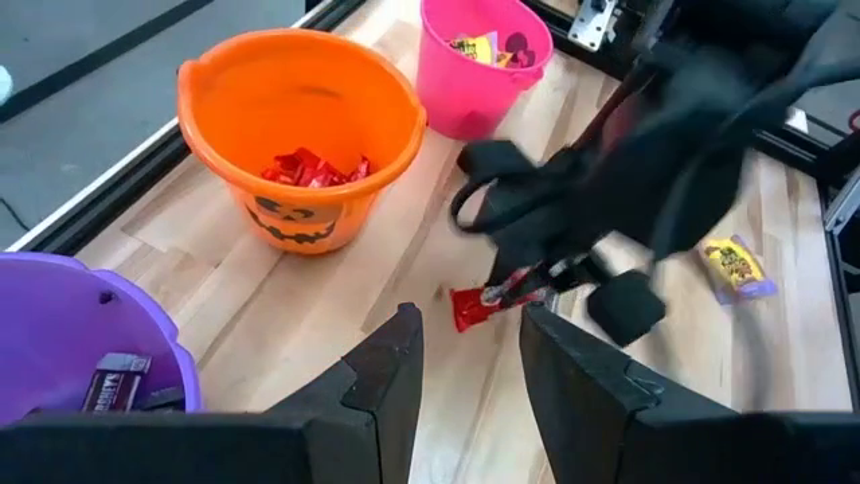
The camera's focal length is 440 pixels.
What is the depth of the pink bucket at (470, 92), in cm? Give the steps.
True size: about 13.2 cm
Edges: (418, 69), (543, 69)
Size in the image = 543 - 418 = 125 px
Depth = focal length * true size / size in the image = 440 * 13.2 / 125 = 46.5 cm
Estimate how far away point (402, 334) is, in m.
0.09
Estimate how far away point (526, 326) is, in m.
0.10
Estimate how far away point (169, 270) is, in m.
0.36
